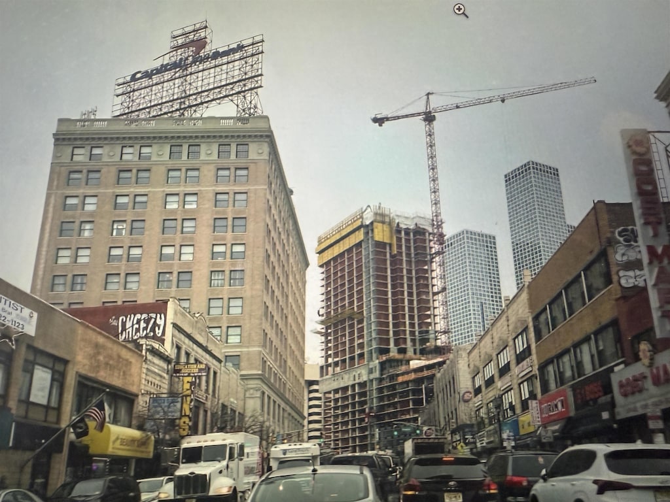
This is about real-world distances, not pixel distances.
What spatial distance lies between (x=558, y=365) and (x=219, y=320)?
44.1 m

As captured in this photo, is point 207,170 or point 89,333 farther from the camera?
point 207,170

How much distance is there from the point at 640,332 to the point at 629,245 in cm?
412

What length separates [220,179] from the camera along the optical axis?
75375 millimetres

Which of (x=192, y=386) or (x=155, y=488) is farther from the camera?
(x=192, y=386)

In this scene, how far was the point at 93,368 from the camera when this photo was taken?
2975 centimetres

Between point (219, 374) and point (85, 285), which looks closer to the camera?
point (219, 374)

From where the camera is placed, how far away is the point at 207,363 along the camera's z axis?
52.6 meters

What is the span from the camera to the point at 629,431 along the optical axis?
26.9m

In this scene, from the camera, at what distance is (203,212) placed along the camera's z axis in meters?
73.4

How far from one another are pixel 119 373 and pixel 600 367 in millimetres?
24888

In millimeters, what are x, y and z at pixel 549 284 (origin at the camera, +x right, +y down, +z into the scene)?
(12755, 2000, 35469)

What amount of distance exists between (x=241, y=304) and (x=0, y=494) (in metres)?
58.0

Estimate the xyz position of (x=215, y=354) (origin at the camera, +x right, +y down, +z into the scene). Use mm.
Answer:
(-11219, 9743, 56156)

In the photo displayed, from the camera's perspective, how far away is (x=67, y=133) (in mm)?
74750

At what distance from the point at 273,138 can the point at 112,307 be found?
133 ft

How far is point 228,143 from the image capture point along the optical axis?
7725 centimetres

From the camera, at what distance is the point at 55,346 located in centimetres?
2636

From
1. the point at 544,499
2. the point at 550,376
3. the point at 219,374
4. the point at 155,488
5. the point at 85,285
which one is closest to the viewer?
the point at 544,499

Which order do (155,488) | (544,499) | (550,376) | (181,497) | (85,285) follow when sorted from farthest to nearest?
(85,285) → (550,376) → (155,488) → (181,497) → (544,499)

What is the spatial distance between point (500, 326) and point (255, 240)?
1319 inches

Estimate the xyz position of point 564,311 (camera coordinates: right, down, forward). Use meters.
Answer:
(12.79, 3.38, 33.34)

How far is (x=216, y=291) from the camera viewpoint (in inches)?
2773
